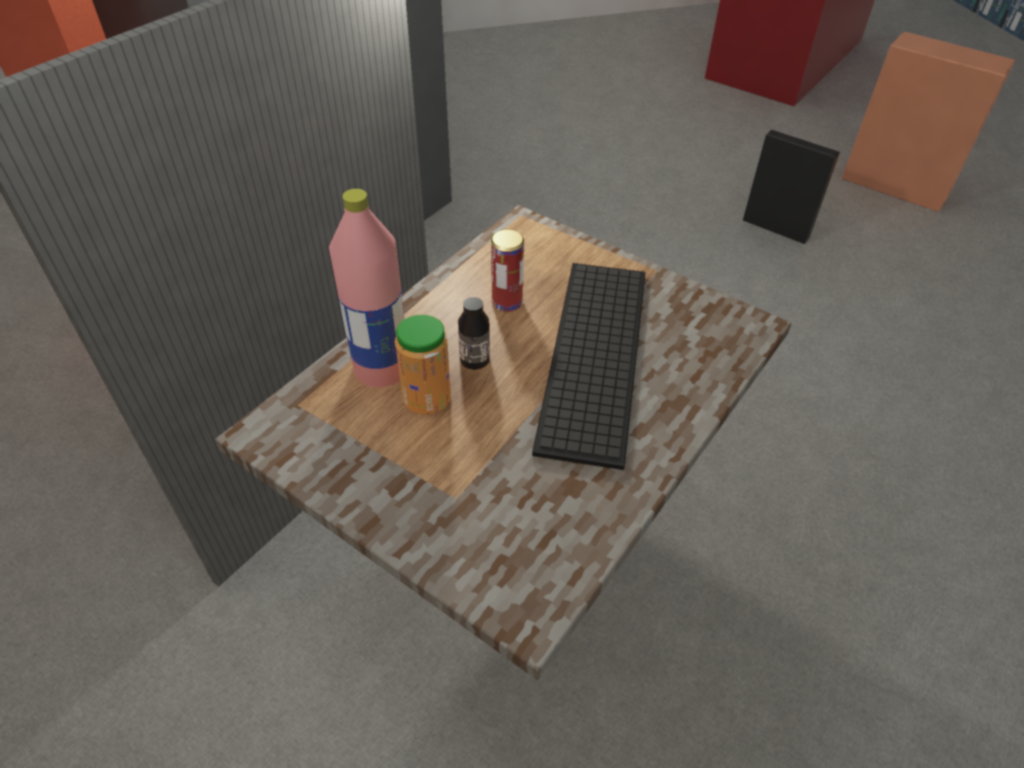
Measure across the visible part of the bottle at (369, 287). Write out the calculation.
Physical size: about 8.5 cm
Edges: (338, 291), (400, 284)
Size in pixels = sqrt((400 - 338)^2 + (291 - 284)^2) = 62 px
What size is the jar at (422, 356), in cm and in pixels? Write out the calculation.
Physical size: about 14.9 cm
Edges: (417, 315), (431, 413)
Size in pixels = sqrt((431 - 417)^2 + (413 - 315)^2) = 99 px
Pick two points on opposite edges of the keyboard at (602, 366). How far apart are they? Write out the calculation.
Physical size: about 12.6 cm
Edges: (552, 360), (634, 370)
Size in pixels = sqrt((634 - 552)^2 + (370 - 360)^2) = 83 px
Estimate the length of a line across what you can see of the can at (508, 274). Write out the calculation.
Physical size: about 13.7 cm
Edges: (508, 230), (508, 311)
Size in pixels = 311 - 230 = 81 px
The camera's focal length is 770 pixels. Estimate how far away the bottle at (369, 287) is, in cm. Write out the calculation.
Distance from the camera = focal length * physical size / size in pixels = 770 * 8.5 / 62 = 105.6 cm
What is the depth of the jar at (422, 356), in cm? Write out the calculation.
Distance from the camera = focal length * physical size / size in pixels = 770 * 14.9 / 99 = 115.9 cm
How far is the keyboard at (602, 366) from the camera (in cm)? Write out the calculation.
Distance from the camera = focal length * physical size / size in pixels = 770 * 12.6 / 83 = 116.9 cm
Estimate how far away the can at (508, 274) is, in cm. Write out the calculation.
Distance from the camera = focal length * physical size / size in pixels = 770 * 13.7 / 81 = 130.2 cm
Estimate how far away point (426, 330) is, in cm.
106.0
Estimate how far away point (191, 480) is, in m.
1.503
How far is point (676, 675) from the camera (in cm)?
160.4
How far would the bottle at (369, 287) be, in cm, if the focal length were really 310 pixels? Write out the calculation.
Distance from the camera = focal length * physical size / size in pixels = 310 * 8.5 / 62 = 42.5 cm
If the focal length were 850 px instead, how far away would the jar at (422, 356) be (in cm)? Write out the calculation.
Distance from the camera = focal length * physical size / size in pixels = 850 * 14.9 / 99 = 127.9 cm
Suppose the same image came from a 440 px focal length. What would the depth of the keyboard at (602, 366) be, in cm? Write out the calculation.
Distance from the camera = focal length * physical size / size in pixels = 440 * 12.6 / 83 = 66.8 cm
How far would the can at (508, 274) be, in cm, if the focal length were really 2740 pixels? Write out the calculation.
Distance from the camera = focal length * physical size / size in pixels = 2740 * 13.7 / 81 = 463.4 cm
